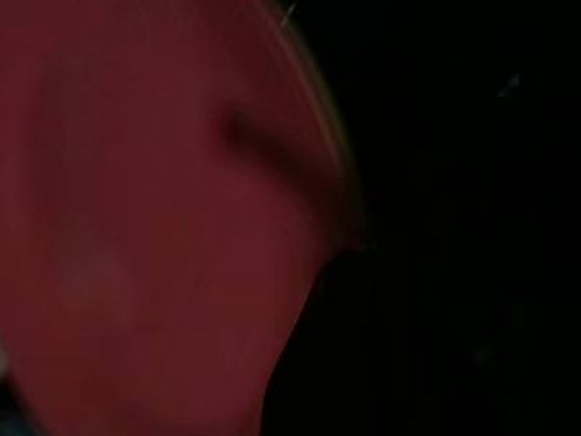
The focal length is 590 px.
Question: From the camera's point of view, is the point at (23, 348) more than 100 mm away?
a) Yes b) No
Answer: a)

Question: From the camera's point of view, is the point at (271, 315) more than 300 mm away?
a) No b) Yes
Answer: a)

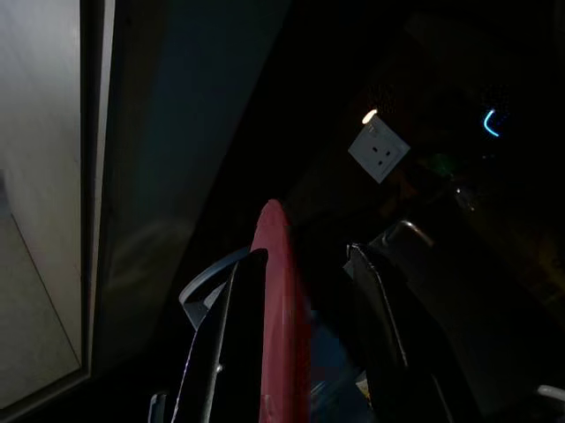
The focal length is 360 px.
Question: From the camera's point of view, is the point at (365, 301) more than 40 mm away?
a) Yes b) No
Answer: a)

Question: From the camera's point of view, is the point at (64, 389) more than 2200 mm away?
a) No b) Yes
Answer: a)

